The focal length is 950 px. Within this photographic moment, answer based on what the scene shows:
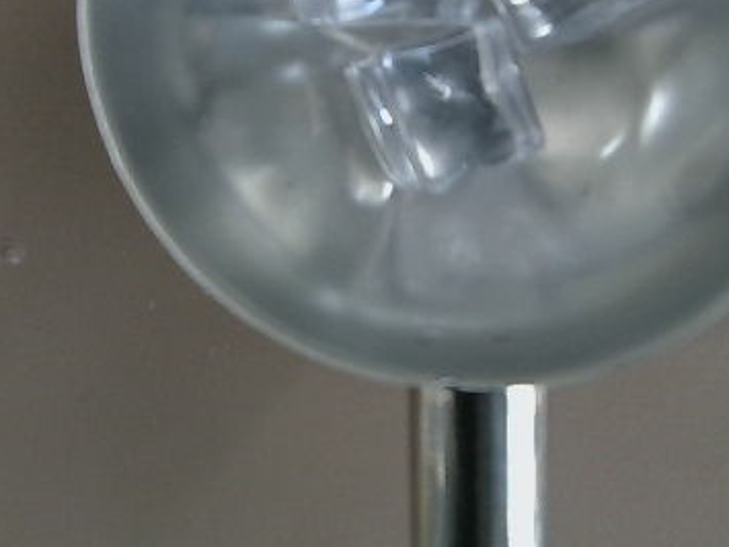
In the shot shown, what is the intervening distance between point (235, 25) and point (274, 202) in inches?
0.92

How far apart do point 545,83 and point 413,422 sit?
45mm

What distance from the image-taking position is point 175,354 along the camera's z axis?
0.980 feet

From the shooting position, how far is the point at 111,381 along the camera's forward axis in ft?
0.986

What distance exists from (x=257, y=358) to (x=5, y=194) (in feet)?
0.305

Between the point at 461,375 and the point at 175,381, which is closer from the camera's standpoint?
the point at 461,375

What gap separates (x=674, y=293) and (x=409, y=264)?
0.123 feet

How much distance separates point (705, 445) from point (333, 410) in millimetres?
115

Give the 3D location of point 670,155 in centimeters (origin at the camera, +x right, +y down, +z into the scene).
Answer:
(3.9, -1.5, 12.1)

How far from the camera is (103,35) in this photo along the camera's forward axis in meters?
0.120

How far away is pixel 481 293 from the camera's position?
0.112 metres

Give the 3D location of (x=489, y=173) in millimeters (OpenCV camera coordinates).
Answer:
(15, -12, 115)

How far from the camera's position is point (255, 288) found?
0.115 meters

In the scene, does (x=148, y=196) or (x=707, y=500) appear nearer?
(x=148, y=196)

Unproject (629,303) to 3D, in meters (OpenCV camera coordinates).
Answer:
(0.033, 0.004, 0.118)

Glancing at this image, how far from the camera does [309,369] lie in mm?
297

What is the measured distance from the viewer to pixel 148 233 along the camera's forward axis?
0.968 ft

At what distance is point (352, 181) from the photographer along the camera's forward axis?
0.115 metres

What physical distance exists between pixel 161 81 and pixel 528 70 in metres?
0.046

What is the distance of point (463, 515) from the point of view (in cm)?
10.8

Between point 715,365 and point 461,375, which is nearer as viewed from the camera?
point 461,375
